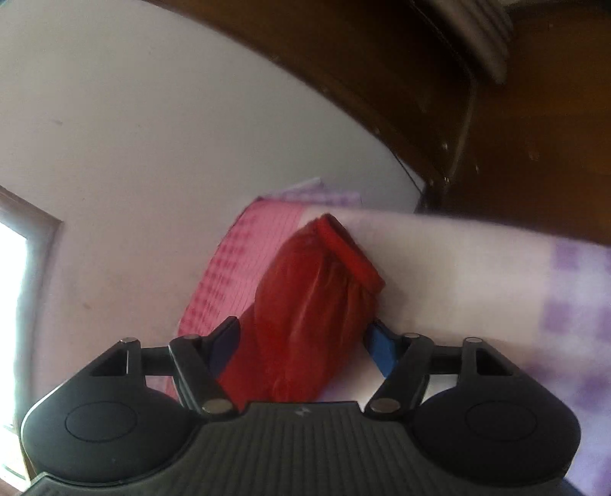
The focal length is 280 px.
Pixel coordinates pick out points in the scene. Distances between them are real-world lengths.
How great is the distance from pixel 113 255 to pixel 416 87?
2.820 ft

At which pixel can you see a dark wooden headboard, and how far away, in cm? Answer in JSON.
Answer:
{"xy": [515, 152], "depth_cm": 60.8}

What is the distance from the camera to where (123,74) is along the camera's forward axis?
0.358 m

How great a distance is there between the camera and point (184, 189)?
1.600ft

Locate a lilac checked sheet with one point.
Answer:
(573,305)

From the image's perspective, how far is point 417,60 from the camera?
0.638 metres

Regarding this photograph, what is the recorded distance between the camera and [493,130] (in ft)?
2.267

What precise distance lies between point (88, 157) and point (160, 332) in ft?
1.253

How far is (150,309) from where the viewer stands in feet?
1.689

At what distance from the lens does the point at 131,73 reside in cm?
36.5

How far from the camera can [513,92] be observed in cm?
64.4

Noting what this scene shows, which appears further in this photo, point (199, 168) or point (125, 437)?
point (199, 168)

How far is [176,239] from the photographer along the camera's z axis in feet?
1.682

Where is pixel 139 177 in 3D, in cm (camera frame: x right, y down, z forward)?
(-30.5, -15.3, 44.2)

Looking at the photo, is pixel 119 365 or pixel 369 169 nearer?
pixel 119 365

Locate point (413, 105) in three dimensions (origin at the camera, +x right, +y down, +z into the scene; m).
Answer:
(0.298, -0.434, 0.670)

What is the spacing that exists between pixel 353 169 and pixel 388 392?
617mm

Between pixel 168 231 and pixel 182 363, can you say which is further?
pixel 168 231

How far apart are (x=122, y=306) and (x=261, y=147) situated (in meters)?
0.427
